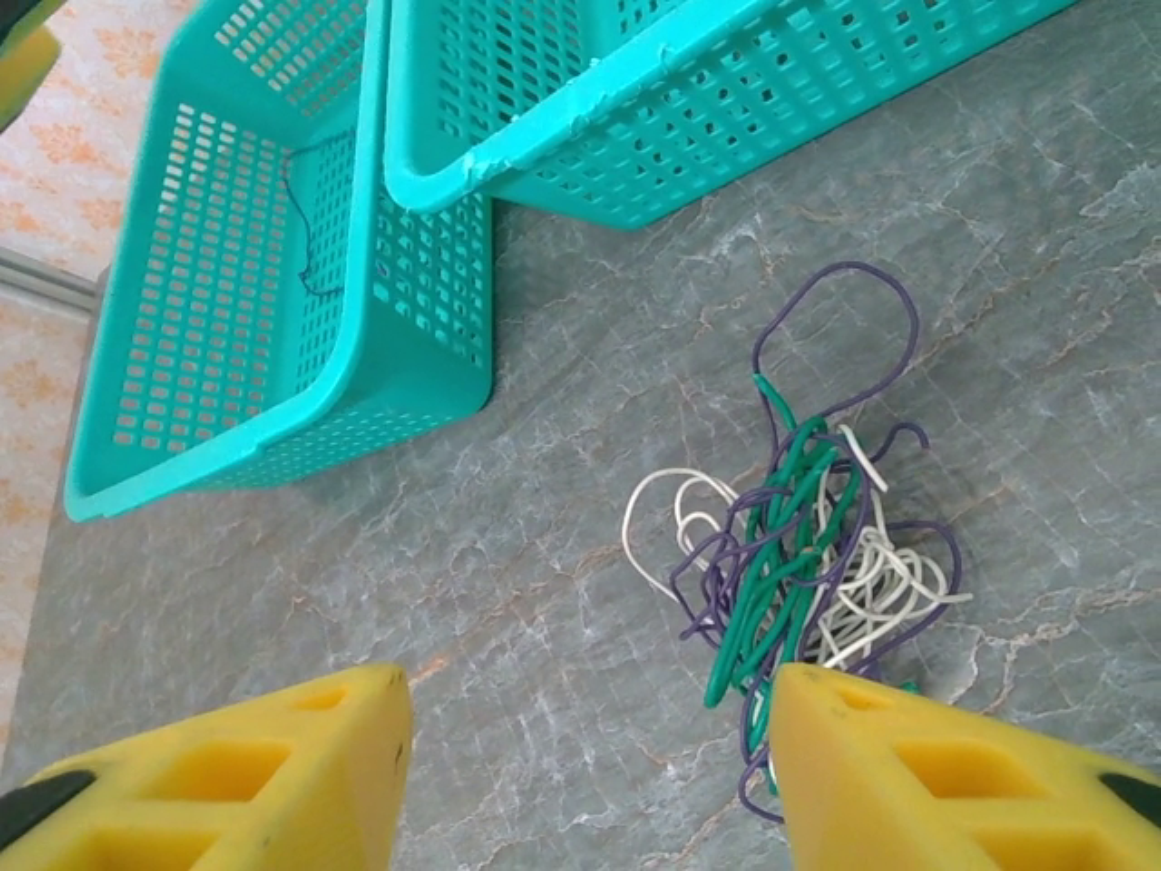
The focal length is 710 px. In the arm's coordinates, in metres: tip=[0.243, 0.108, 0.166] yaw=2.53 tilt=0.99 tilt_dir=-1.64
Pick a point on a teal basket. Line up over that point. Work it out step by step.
Teal basket: pixel (276, 345)
Spot straight below the gripper: (915, 687)
Gap right in the image ~ -0.369 m
Gap up in the image ~ 0.216 m
Image right, in the arm's axes = (cos(yaw), sin(yaw)) = (cos(2.53), sin(2.53)) = (-0.819, 0.574)
Image up, in the arm's axes = (-sin(yaw), cos(yaw)) = (-0.574, -0.819)
Move = gap right * image right + gap up * image up = -0.369 * (-0.819, 0.574) + 0.216 * (-0.574, -0.819) = (0.178, -0.389) m
Goal = tip + move = (0.243, 0.108) + (0.178, -0.389) = (0.421, -0.281) m
Length of the move = sqrt(0.178**2 + (-0.389)**2) = 0.428 m
Lined up to begin with (within 0.02 m)? 0.428 >= 0.02, so no
